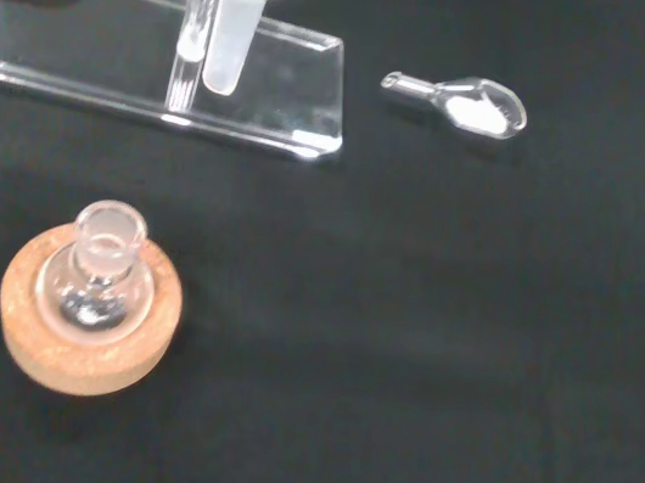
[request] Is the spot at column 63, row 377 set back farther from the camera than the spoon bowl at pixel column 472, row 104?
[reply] No
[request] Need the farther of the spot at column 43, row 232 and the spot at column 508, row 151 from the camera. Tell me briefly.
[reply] The spot at column 508, row 151, I'd say.
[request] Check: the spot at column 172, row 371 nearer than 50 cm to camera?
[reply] Yes
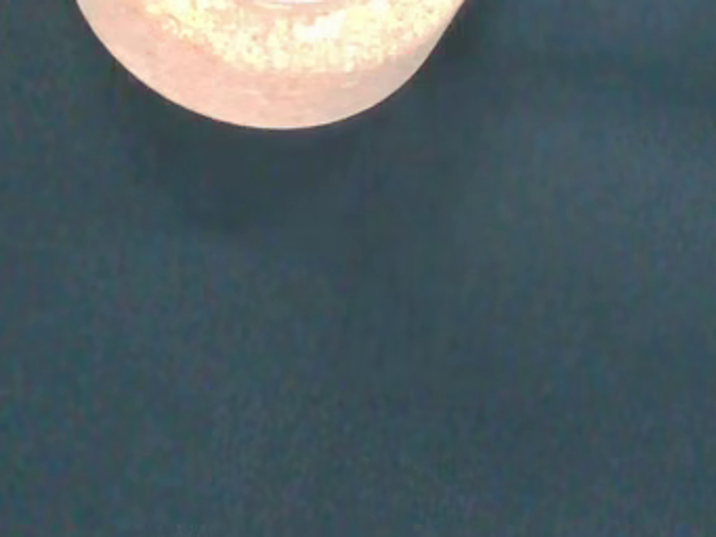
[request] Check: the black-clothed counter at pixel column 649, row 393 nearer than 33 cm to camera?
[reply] Yes
